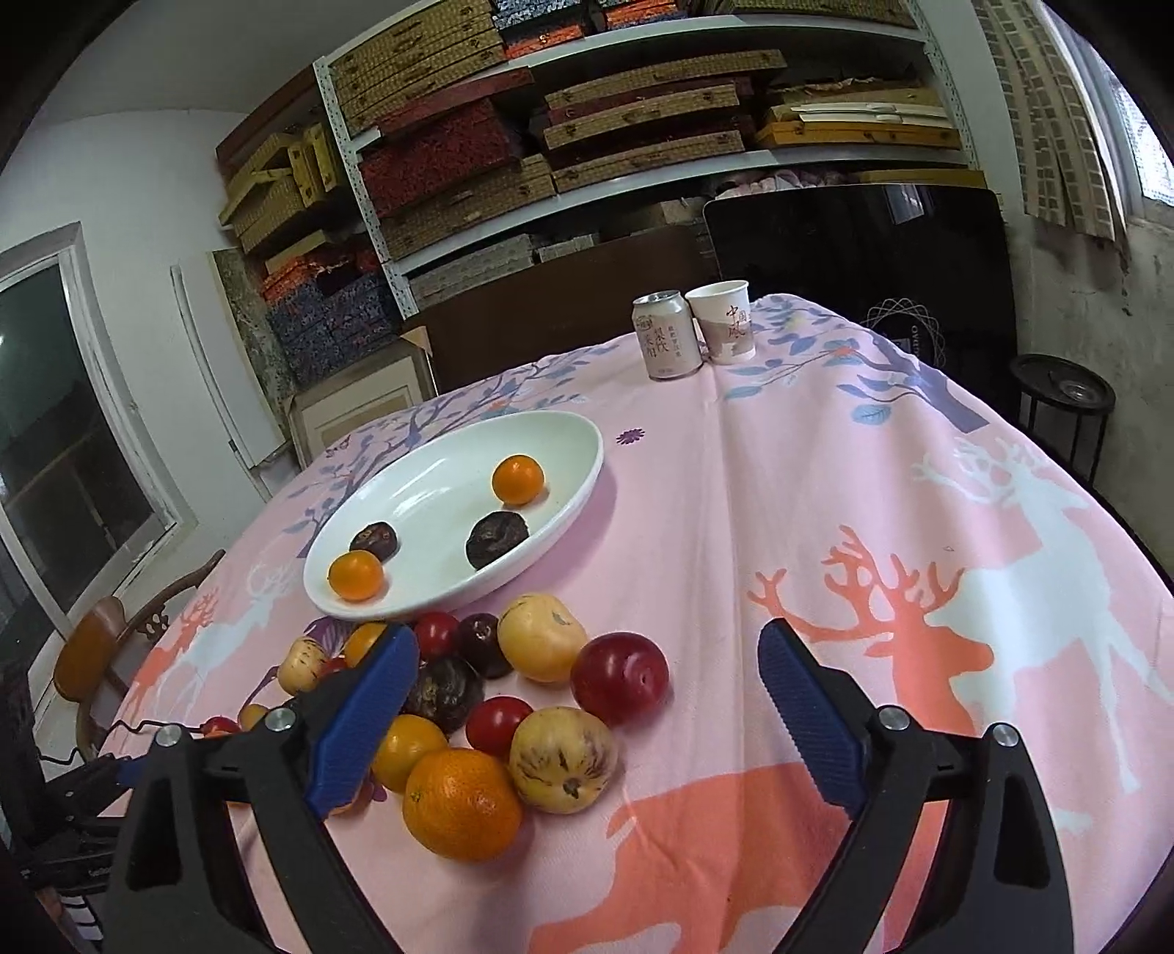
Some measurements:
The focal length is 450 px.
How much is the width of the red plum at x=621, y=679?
3.8 centimetres
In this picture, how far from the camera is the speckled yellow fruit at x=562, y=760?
13.3 centimetres
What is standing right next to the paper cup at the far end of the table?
A drink can is standing right next to the paper cup.
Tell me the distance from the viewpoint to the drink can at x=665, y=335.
45.1 centimetres
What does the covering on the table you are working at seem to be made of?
It seems to be made of fabric.
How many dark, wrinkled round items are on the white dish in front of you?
Two
